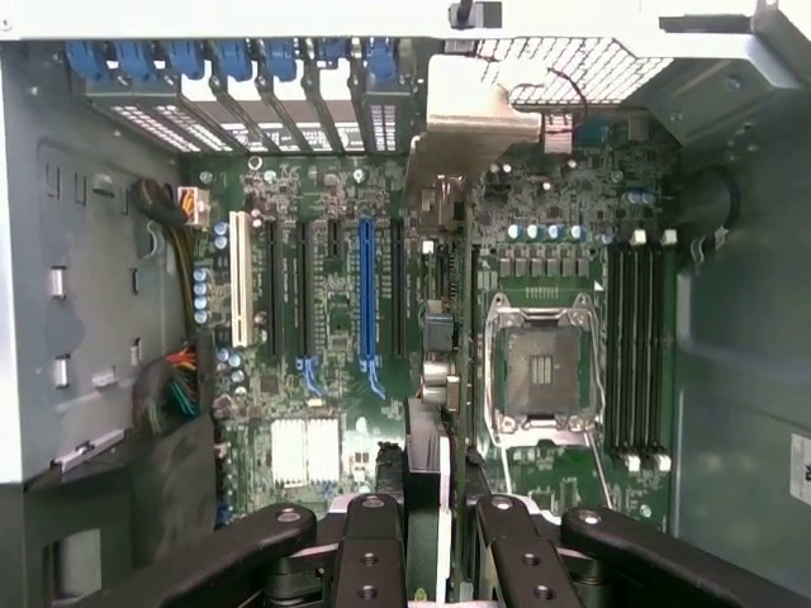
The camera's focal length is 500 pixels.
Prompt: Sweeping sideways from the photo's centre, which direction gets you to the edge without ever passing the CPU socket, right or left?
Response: Left.

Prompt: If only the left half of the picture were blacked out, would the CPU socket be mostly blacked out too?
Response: No.

